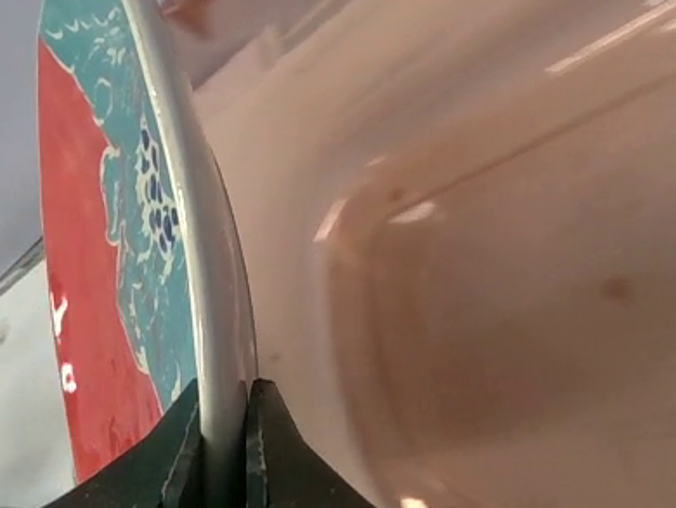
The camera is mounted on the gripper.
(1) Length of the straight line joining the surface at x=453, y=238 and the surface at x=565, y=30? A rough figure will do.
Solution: Approximately 5 inches.
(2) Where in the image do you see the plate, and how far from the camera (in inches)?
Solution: x=97, y=241, 9 inches
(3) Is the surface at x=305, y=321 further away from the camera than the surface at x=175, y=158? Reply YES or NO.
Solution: YES.
